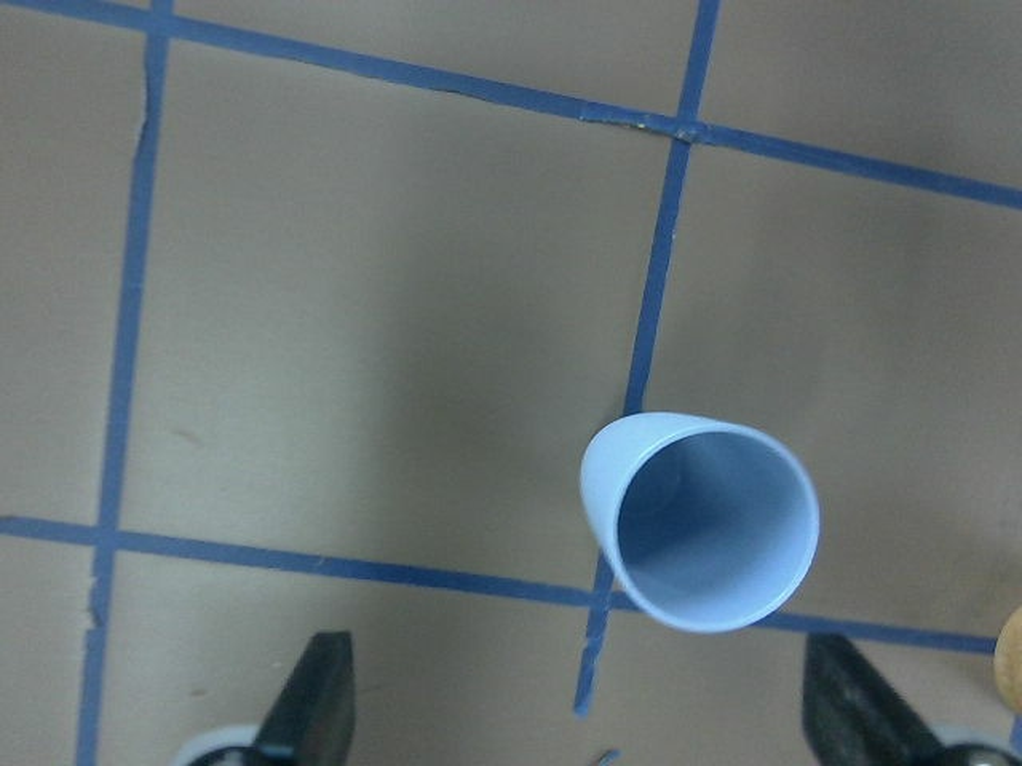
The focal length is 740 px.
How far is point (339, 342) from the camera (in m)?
0.349
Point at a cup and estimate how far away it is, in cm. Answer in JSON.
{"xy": [700, 506], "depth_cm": 34.5}
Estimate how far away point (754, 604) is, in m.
0.271
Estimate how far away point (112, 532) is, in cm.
34.8
